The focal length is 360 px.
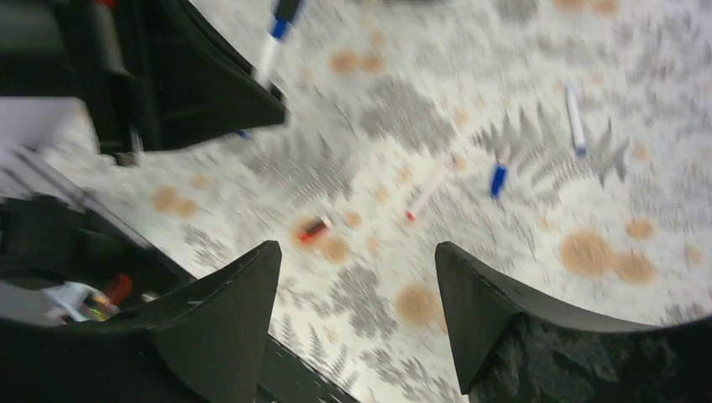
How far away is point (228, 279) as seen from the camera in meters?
0.10

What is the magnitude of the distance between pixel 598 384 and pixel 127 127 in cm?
19.9

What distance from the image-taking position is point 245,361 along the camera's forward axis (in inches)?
4.23

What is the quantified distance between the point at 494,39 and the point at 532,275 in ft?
0.94

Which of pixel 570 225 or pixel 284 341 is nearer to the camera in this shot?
pixel 570 225

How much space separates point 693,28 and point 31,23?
1.852 ft

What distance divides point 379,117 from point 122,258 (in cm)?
36.4

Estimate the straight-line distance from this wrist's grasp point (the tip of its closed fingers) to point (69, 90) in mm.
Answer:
142

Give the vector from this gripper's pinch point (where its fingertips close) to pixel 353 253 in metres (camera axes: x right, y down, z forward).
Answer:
(-0.005, 0.034, 0.252)

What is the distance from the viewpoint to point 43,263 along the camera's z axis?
34.3 centimetres

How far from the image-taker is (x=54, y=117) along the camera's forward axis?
23.17 inches

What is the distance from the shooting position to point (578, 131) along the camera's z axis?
1.257ft

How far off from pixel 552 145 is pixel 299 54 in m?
0.35

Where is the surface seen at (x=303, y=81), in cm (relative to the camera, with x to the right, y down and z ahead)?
(-7.6, -16.7, 49.0)

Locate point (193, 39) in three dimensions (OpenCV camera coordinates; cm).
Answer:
(-7.4, -7.4, 16.0)

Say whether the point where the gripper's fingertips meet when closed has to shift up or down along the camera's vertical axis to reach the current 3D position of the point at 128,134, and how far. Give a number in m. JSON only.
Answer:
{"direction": "up", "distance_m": 0.053}

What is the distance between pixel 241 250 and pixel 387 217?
0.18 metres

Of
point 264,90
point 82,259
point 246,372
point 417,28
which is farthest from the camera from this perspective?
point 417,28

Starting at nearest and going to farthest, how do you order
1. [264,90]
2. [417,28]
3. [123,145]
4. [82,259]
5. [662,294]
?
1. [123,145]
2. [264,90]
3. [662,294]
4. [82,259]
5. [417,28]

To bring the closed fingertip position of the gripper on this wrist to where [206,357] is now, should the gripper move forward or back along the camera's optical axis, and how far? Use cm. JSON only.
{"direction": "back", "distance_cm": 6.8}

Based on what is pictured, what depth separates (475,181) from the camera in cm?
39.5

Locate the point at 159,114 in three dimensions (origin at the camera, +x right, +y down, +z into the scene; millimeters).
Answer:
(-99, -45, 178)

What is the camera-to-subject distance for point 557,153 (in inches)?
15.11

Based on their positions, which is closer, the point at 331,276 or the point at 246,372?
the point at 246,372

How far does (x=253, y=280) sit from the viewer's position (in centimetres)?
11.5

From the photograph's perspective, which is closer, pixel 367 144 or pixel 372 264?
pixel 372 264

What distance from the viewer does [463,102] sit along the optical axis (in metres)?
0.43
